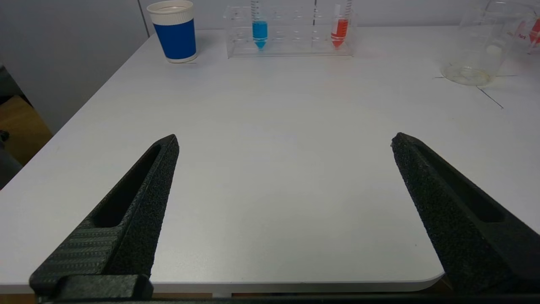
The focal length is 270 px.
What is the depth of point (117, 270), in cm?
6.8
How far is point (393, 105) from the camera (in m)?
0.382
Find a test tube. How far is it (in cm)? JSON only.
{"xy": [257, 19], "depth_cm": 50.7}
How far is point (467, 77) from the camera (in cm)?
43.1
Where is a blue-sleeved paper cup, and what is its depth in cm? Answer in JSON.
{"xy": [171, 13], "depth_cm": 43.9}
